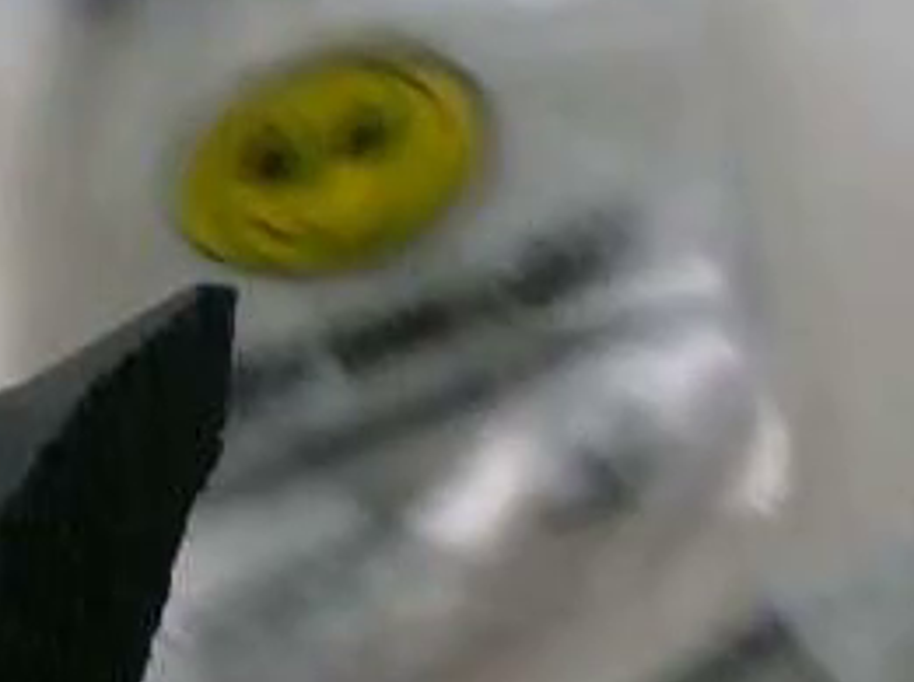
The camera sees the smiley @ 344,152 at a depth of 17.6 inches.
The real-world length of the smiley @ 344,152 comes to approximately 4.7 inches.
